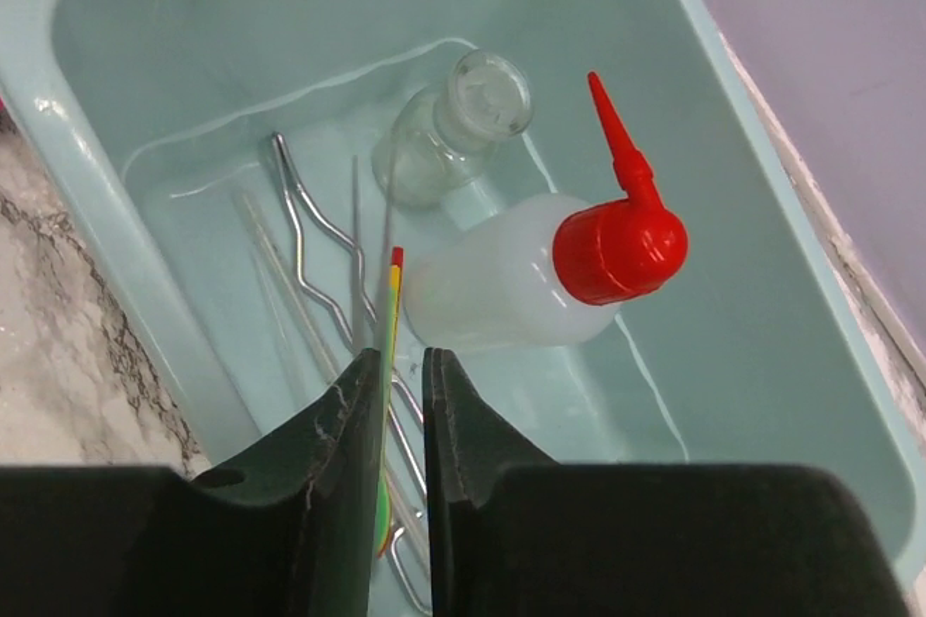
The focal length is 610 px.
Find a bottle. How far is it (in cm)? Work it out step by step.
Position in the image: (467, 113)
Opposite edges: (416, 95), (485, 165)
Size in the image = √((485 − 416)² + (165 − 95)²) = 98 px
Real size ≈ 4.3 cm
Distance from the camera = focal length × real size / size in the image = 610 × 4.3 / 98 = 26.8 cm
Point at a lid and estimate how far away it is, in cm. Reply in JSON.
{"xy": [619, 247], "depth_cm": 18.8}
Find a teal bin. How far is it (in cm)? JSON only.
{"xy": [698, 390], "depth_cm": 28.6}
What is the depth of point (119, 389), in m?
0.253
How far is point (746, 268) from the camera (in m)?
0.236
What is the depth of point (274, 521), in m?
0.045
